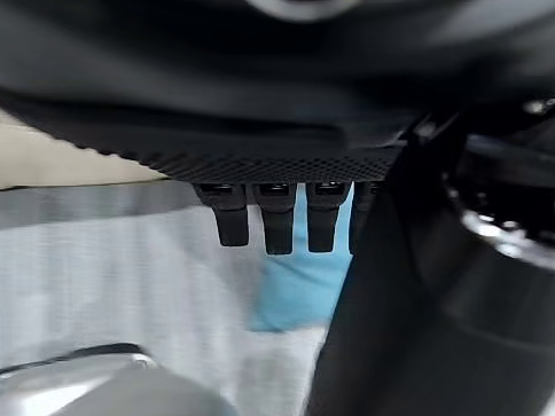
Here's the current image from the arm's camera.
Which is the more distant of the spot at pixel 146,408 and the spot at pixel 456,370?
spot at pixel 146,408
Calculate the distance from the spot at pixel 454,245 to the spot at pixel 375,205. Report lengths in inches. Digits only.
0.7
Distance from the spot at pixel 444,377 to the spot at pixel 349,337, in inches? Digits only.
0.7
The spot at pixel 383,186 to the spot at pixel 146,408, how far, in inches? Digits only.
4.9
Depth estimate for the spot at pixel 454,245, please. Report lengths in inches. Digits only.
1.9
What's the distance to the spot at pixel 375,205 from the camera position, in inches? Digits only.
2.5
